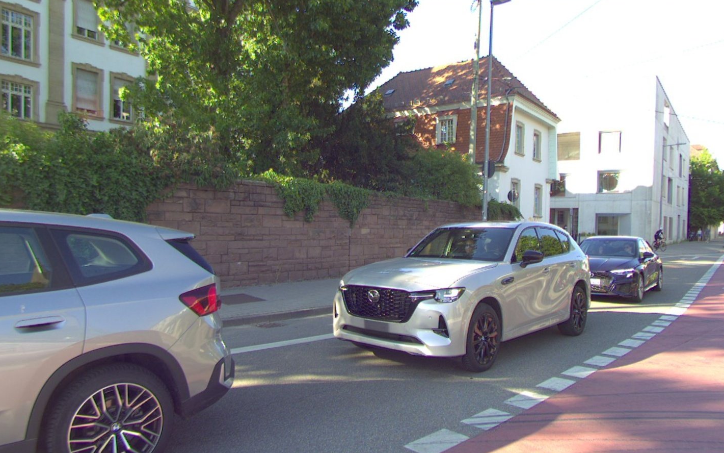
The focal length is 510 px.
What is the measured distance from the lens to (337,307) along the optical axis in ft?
21.0

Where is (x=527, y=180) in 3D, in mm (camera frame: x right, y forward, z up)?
(9374, 29122, 2487)

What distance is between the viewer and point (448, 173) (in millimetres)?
20063

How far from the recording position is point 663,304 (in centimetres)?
1075

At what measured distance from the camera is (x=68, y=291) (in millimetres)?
2855

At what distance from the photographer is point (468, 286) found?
17.5ft

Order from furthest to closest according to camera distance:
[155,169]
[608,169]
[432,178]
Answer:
[608,169]
[432,178]
[155,169]

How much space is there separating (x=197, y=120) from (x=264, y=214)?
13.8ft

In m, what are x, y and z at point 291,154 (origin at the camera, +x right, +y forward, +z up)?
(-2.25, 15.90, 2.19)

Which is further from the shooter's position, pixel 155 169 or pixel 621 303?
pixel 621 303

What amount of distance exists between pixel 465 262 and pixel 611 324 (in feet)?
13.2

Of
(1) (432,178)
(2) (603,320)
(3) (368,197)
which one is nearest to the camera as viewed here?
(2) (603,320)

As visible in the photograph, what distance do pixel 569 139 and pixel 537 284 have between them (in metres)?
49.6

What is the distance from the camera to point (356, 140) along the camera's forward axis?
55.6 feet

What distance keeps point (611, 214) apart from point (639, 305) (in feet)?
144

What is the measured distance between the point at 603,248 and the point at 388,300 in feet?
31.3

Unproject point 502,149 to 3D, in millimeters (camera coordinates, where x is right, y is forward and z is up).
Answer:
(7035, 25715, 3719)

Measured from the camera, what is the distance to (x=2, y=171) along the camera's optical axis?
8277 millimetres

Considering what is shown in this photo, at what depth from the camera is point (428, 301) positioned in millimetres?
5306

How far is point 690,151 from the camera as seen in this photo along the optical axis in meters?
62.8

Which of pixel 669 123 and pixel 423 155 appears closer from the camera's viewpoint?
pixel 423 155

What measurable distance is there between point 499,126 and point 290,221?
55.4ft

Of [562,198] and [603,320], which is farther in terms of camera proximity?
[562,198]
